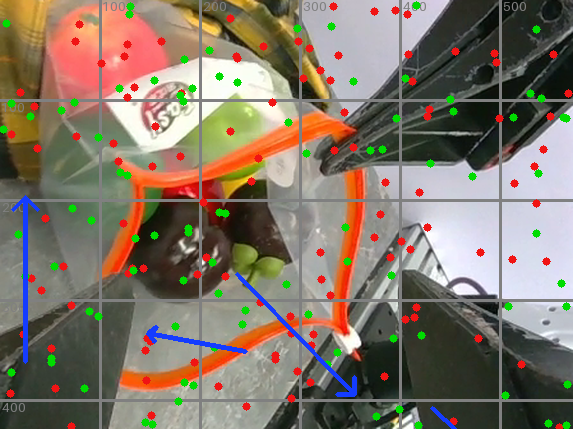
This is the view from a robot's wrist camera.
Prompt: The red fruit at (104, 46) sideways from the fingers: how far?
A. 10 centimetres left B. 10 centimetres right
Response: A

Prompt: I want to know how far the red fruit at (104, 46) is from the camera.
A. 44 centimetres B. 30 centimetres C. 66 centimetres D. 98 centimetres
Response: B

